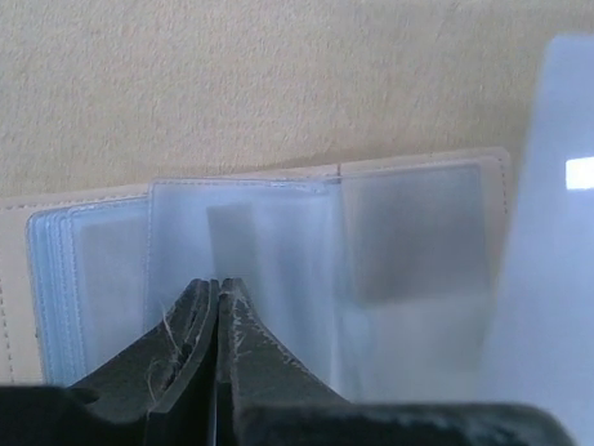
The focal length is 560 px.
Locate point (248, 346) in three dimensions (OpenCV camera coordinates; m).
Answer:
(-0.009, 0.021, 0.095)

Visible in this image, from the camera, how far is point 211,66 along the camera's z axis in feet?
0.523

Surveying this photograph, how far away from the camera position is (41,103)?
0.145 metres

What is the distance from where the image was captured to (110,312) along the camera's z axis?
154 mm

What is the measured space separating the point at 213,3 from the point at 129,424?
142 millimetres

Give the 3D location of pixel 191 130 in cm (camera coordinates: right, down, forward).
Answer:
(-3.1, -2.7, 15.9)

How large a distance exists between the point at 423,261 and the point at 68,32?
12.7 cm

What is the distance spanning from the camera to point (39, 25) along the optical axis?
0.470ft

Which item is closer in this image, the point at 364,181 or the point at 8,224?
the point at 8,224

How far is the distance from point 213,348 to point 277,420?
0.066 meters

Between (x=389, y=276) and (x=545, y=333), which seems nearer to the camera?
(x=545, y=333)

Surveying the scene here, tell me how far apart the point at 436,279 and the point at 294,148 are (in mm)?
63

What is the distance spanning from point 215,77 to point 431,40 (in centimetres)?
7.3

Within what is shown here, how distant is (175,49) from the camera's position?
15.6 cm

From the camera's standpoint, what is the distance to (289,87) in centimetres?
16.7

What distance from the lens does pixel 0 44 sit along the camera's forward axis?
0.140 metres

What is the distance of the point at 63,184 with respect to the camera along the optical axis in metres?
0.148

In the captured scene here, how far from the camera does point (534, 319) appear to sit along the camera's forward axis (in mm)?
135

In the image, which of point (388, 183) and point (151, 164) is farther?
point (388, 183)

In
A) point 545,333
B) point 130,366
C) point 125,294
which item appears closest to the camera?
point 130,366

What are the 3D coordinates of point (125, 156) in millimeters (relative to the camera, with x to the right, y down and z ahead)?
(-49, -19, 153)

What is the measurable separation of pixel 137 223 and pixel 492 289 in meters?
0.118

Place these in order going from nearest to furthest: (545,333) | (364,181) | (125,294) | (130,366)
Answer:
(130,366) < (545,333) < (125,294) < (364,181)
